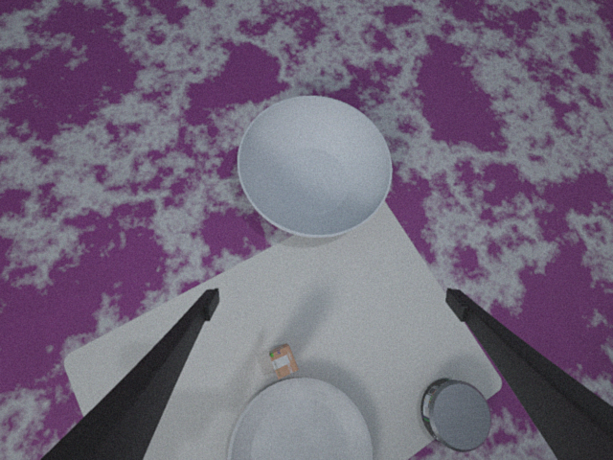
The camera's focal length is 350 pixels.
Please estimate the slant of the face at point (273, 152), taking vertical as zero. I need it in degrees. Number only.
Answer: 50
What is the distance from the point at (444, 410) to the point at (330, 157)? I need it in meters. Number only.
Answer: 0.400
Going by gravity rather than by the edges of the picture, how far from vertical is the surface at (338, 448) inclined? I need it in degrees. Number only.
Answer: 90
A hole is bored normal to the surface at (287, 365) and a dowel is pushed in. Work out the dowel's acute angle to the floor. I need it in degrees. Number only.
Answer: 90
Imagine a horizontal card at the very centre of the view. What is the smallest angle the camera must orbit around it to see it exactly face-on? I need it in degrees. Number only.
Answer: 17
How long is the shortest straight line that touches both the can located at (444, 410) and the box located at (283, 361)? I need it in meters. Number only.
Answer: 0.182
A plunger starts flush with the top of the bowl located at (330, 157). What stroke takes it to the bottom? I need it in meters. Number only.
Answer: 0.065
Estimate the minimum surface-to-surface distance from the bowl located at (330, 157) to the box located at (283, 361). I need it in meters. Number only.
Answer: 0.140
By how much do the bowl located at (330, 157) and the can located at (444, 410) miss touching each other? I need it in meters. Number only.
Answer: 0.238
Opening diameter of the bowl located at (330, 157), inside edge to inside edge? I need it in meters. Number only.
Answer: 0.217
